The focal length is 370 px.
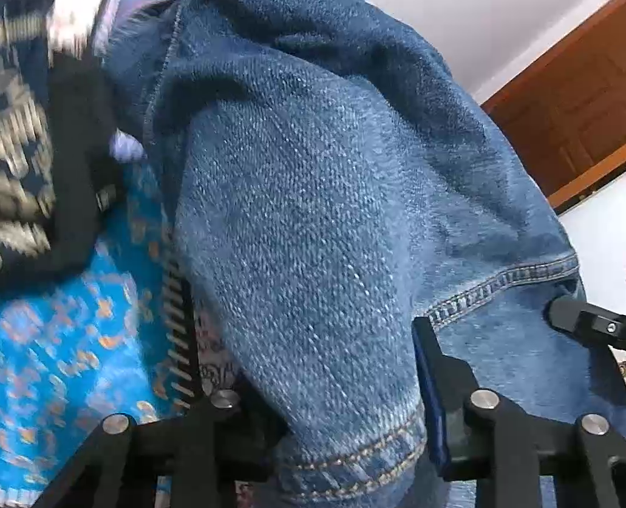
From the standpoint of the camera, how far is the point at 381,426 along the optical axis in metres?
0.071

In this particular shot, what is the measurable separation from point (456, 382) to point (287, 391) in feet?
0.134

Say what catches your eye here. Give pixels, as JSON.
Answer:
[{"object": "blue jeans", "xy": [319, 184]}, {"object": "patterned bedspread", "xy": [34, 377]}]

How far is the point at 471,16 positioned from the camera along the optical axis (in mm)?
1419

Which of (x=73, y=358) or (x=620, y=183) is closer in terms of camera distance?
(x=73, y=358)

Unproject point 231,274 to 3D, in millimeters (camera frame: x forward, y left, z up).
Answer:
(82, 18, -5)

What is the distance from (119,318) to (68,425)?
7.2cm

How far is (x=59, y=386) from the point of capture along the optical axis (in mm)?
166

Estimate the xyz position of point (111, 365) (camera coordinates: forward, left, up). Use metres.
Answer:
(0.184, 0.116, -0.064)

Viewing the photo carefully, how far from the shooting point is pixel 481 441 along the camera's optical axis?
64 millimetres

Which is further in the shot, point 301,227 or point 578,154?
point 578,154

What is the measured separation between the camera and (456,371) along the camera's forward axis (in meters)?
0.085

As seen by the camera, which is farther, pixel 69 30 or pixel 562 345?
pixel 69 30

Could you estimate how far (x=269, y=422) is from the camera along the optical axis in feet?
0.244

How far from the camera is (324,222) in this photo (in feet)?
0.263

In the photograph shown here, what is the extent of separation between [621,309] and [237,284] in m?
1.336

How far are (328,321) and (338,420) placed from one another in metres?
0.021

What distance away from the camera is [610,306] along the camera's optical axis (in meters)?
0.950
